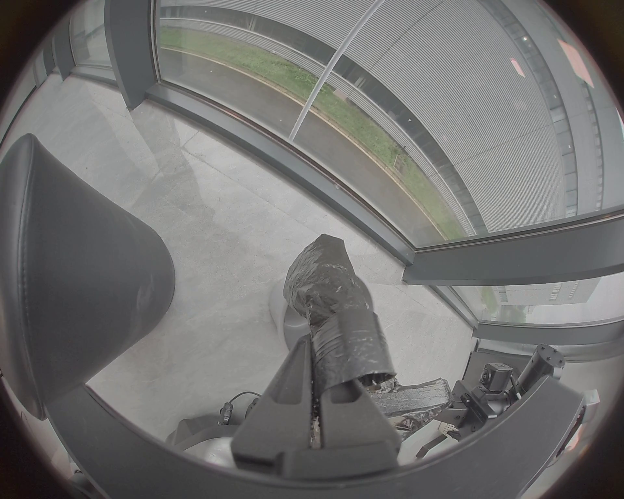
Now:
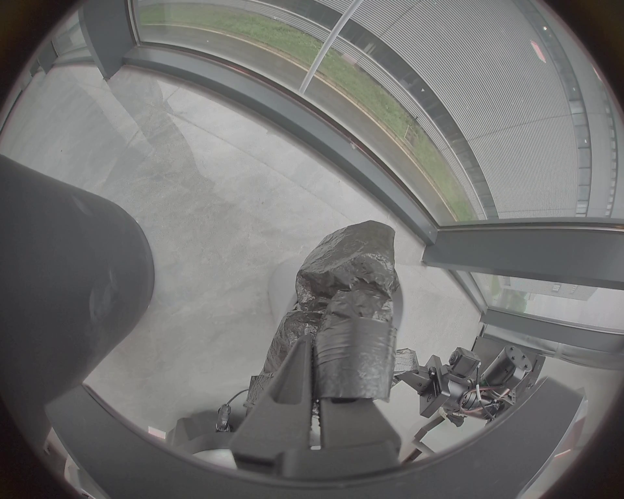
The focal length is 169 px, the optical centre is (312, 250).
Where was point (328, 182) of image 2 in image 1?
[318, 216]
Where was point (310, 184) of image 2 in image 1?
[303, 218]
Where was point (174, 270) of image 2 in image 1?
[192, 283]
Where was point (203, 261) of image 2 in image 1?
[217, 277]
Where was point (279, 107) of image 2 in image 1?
[279, 157]
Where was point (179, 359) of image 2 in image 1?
[188, 361]
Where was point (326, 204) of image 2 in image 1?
[316, 234]
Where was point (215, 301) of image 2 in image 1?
[225, 310]
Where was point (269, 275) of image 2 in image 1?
[270, 290]
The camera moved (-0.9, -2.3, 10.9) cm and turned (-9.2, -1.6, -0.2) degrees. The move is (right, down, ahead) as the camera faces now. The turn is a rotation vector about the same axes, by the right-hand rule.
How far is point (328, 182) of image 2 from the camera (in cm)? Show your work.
Match in image 1: (318, 216)
Lens distortion: small
Without the rotation = (318, 216) rotated by (9.2, 1.6, 0.2) degrees = (323, 187)
Shift in x = 323 − 328 = -5 px, too small to triangulate
Estimated depth ≈ 45.4 cm
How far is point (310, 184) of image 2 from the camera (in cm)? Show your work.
Match in image 1: (303, 218)
Lens distortion: small
Without the rotation = (303, 218) rotated by (9.2, 1.6, 0.2) degrees = (308, 189)
Shift in y = 189 − 184 = 5 px, too small to triangulate
Estimated depth ≈ 43.5 cm
